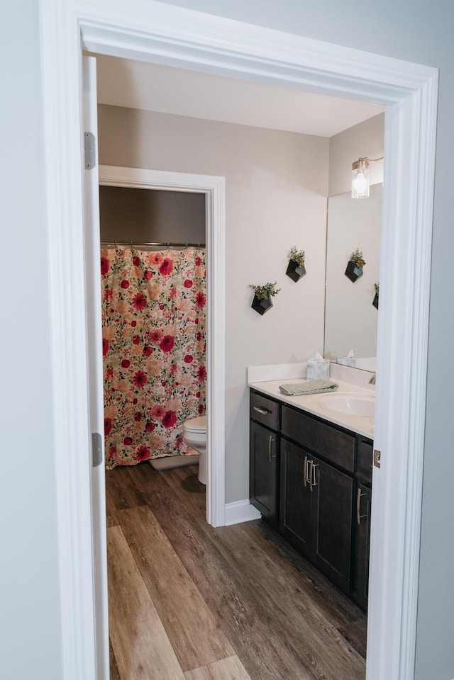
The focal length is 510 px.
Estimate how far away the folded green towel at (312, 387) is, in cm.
301.6
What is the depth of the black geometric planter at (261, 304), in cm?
319.1
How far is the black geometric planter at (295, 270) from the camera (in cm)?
328.9
